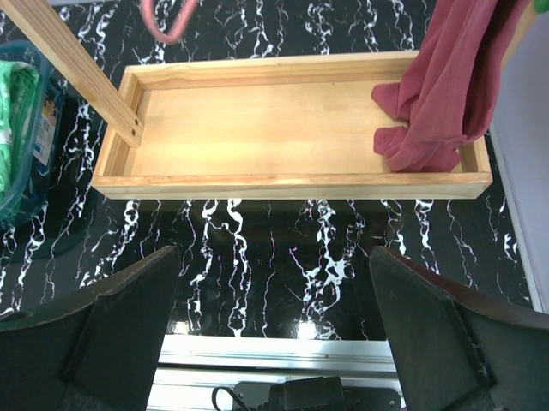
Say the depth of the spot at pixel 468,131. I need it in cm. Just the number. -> 26.3
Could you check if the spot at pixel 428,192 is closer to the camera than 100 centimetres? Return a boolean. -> True
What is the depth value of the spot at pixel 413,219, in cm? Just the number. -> 48.0
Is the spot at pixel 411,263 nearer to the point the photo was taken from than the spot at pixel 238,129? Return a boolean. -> True
